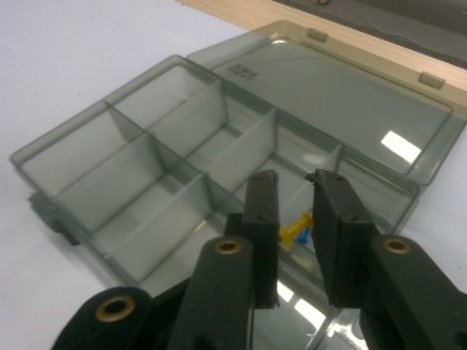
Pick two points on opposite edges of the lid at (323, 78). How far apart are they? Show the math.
Physical size ≈ 21.8 cm
Endpoints: (239, 36), (453, 143)
Size in pixels = √((453 - 239)² + (143 - 36)²) = 239 px
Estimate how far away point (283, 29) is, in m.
0.32
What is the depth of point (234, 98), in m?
0.23
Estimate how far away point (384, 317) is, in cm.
6.4
